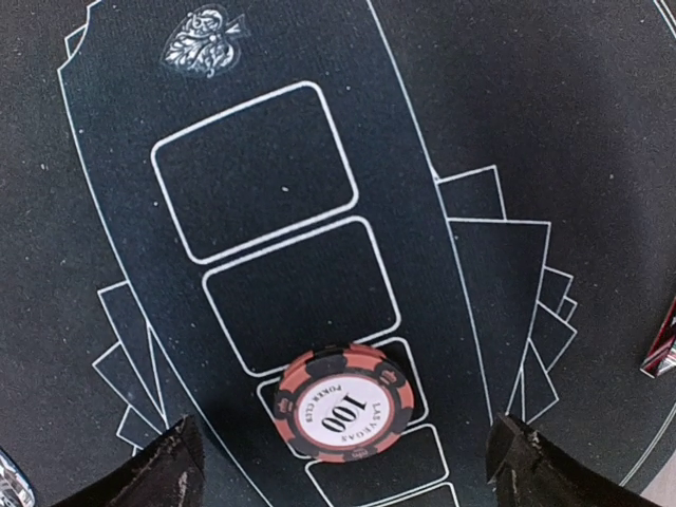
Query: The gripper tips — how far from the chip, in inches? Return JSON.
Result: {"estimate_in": 0.6}
